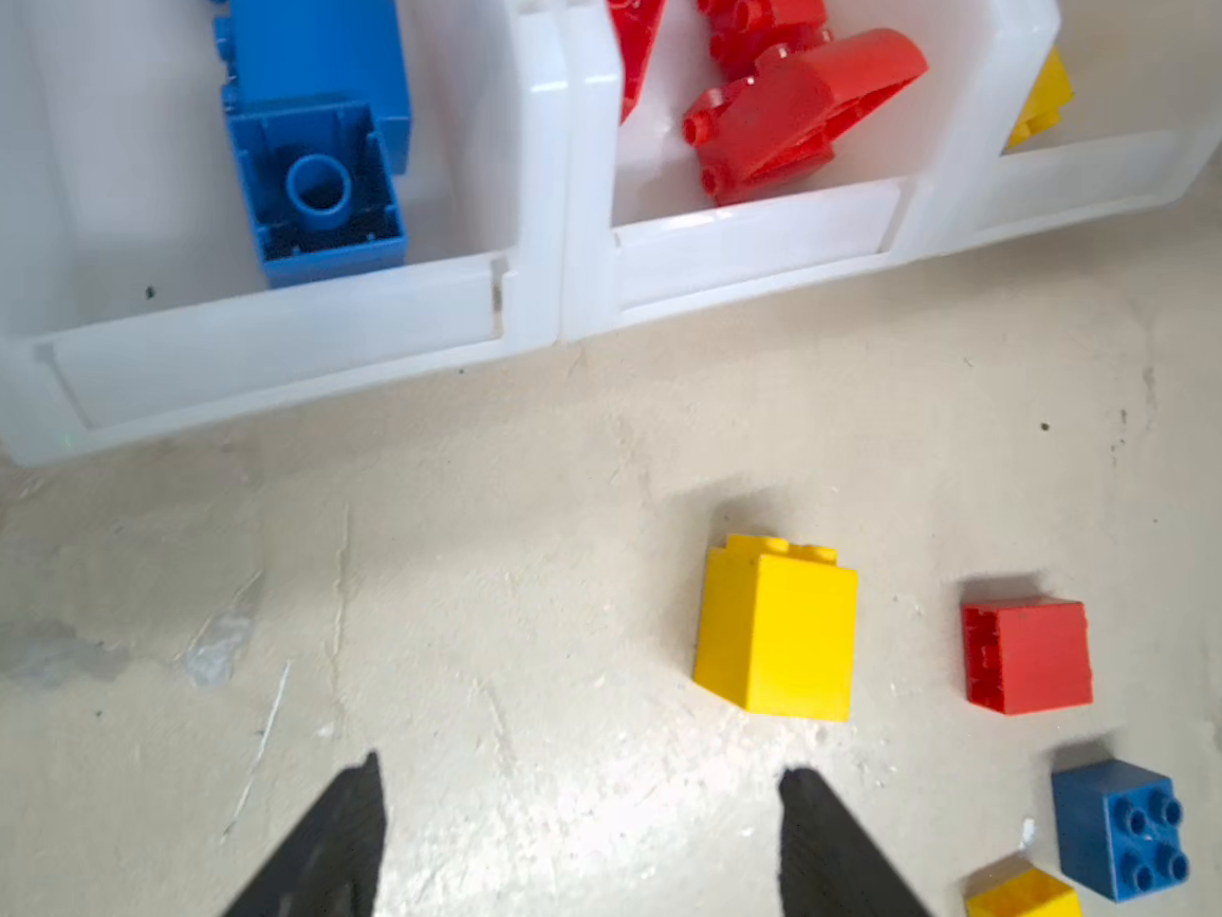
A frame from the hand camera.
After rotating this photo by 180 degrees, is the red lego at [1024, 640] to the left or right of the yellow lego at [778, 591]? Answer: left
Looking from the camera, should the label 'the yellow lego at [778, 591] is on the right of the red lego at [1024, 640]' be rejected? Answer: yes
